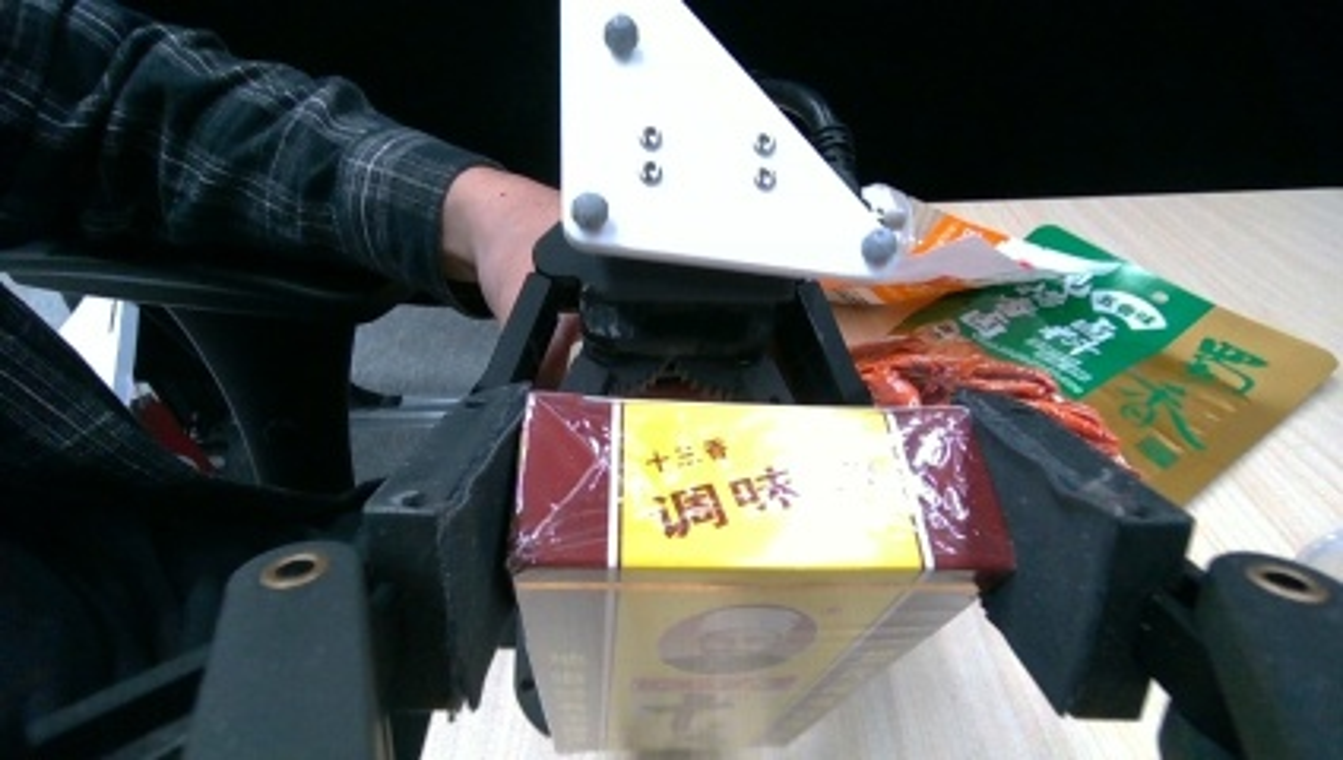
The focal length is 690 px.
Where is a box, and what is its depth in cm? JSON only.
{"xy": [758, 543], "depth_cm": 7.4}
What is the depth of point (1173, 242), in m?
0.457
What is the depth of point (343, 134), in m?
0.294
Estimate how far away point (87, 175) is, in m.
0.305
